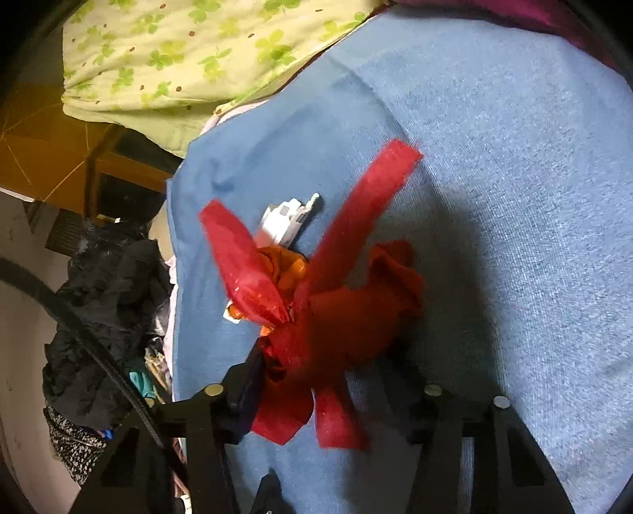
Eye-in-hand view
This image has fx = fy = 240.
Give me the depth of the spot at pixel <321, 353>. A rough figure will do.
about 10 cm

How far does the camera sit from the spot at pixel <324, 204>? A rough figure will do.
about 18 cm

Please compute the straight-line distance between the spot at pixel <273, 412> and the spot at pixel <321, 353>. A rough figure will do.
about 4 cm

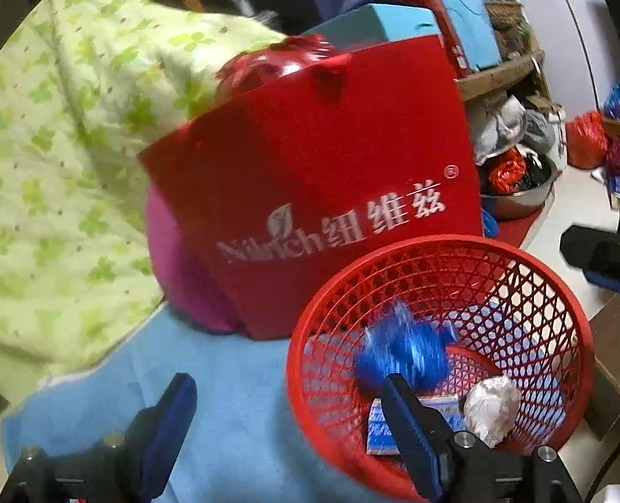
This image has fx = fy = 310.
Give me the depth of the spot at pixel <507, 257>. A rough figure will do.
about 25 cm

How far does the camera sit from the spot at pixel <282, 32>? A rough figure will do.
about 56 cm

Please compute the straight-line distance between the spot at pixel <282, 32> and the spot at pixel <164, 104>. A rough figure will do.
about 31 cm

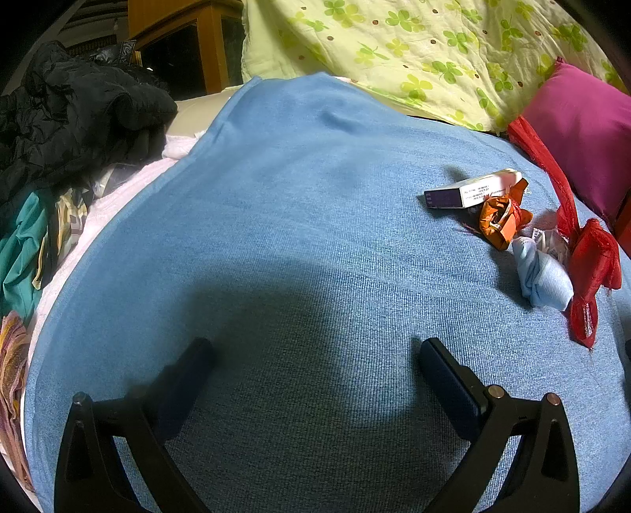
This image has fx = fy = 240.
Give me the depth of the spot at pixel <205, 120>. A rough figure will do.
about 40 cm

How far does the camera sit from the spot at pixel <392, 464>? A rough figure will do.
about 7 cm

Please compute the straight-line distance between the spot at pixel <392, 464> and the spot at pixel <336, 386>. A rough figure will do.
about 4 cm

